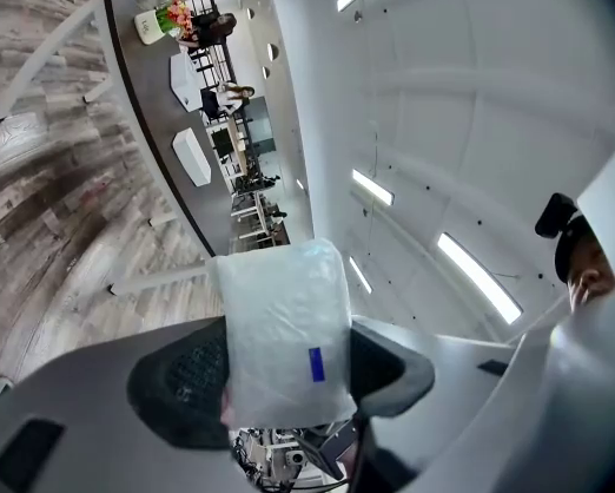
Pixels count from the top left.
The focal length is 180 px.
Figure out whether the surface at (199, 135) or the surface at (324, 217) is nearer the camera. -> the surface at (199, 135)
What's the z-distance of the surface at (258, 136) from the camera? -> 21.1 ft
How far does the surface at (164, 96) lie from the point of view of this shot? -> 1.3 ft
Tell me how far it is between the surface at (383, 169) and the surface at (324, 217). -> 7.7 ft
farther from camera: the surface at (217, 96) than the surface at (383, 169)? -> no
